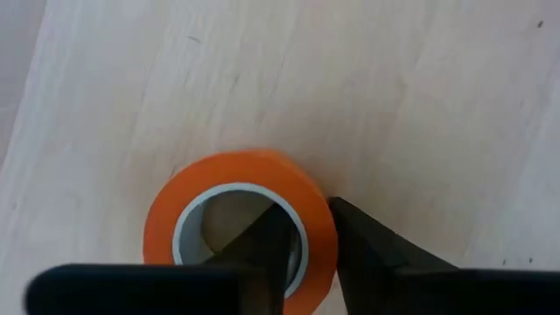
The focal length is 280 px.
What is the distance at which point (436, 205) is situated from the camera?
0.346 ft

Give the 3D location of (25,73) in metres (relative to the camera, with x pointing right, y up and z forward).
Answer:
(-0.098, 0.033, 0.107)

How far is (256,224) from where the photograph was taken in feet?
0.261

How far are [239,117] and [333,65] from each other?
0.039m

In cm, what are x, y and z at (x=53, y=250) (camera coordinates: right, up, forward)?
(-9.1, -3.6, 11.1)

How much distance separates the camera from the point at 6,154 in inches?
4.30

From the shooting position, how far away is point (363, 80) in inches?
4.03

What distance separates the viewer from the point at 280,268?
69mm

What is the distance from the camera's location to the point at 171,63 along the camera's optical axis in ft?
0.342

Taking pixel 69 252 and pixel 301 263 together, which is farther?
pixel 69 252

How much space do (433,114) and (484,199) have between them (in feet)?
0.123

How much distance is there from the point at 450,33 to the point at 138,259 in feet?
0.473

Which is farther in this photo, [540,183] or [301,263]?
[540,183]

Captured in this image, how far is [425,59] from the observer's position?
101mm

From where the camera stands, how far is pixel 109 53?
0.343 ft

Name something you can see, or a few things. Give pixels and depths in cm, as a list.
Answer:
- orange tape roll (241, 214): 10.5 cm

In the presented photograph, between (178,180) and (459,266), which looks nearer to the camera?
(178,180)

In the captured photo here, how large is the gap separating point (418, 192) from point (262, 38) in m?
0.081
